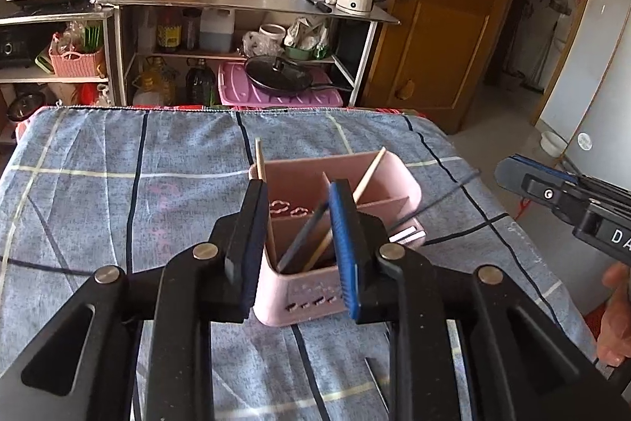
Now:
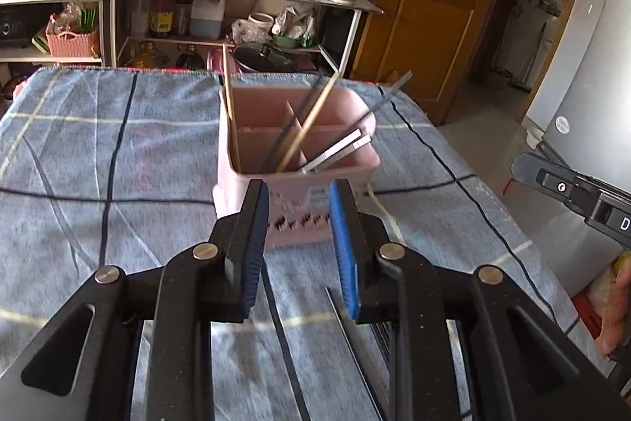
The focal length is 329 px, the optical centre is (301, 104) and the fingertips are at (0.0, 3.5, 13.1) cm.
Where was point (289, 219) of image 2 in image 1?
[327, 296]
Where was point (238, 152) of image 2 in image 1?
[273, 242]
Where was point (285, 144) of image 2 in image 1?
[319, 230]
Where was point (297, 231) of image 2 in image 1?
[335, 303]
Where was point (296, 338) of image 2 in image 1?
[337, 411]
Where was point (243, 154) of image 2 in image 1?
[278, 241]
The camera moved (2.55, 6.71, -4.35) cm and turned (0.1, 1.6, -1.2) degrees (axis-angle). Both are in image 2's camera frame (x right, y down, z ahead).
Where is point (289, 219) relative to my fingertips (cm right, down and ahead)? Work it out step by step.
In image 1: (327, 296)
Lens distortion: too large to triangulate
Depth ≈ 31.5 cm
Right of the camera ≈ -1.2 cm
Down from the camera ≈ 11.6 cm
Offset = (right, down, depth) - fingertips = (-1.2, 11.6, 31.5) - (0.0, 3.5, 13.1) = (-1.2, 8.1, 18.4) cm
Between the fingers? no
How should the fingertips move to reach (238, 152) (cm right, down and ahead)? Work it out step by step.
In image 1: (273, 242)
Lens distortion: too large to triangulate
Depth ≈ 29.1 cm
Right of the camera ≈ -5.7 cm
Down from the camera ≈ 4.4 cm
Offset = (right, down, depth) - fingertips = (-5.7, 4.4, 29.1) - (0.0, 3.5, 13.1) = (-5.7, 0.9, 16.0) cm
Between the fingers? no
